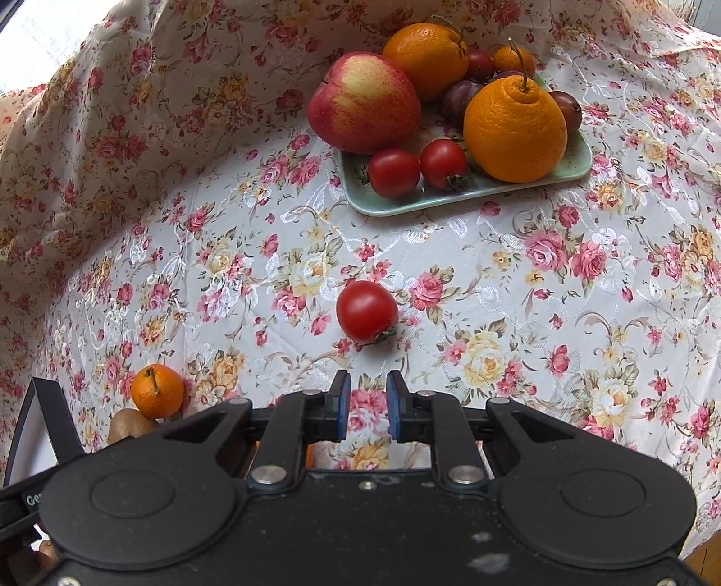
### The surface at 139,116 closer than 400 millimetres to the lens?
Yes

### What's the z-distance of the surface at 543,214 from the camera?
The range from the camera to the surface at 543,214 is 195 millimetres.

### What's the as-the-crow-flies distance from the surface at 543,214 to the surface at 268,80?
The vector from the surface at 543,214 to the surface at 268,80 has a length of 243 millimetres.

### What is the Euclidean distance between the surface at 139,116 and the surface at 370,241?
The 3D distance between the surface at 139,116 and the surface at 370,241 comes to 240 millimetres.

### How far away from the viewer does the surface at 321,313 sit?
The surface at 321,313 has a depth from the camera of 213 millimetres.

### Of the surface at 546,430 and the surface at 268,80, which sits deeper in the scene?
Comparing the surface at 546,430 with the surface at 268,80, the object at greater depth is the surface at 268,80.

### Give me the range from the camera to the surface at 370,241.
The camera's distance to the surface at 370,241 comes out to 221 millimetres.

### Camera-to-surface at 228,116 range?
Measured from the camera, the surface at 228,116 is 255 millimetres away.

